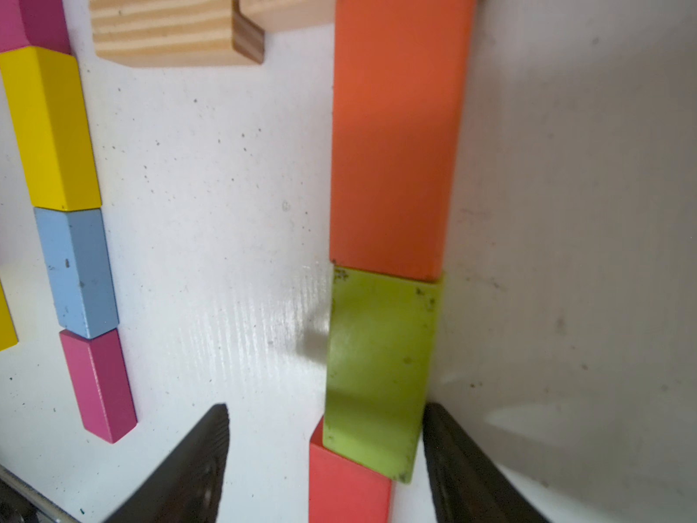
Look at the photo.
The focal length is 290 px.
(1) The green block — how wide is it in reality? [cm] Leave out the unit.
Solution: 2.9
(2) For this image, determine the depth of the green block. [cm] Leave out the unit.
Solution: 8.4
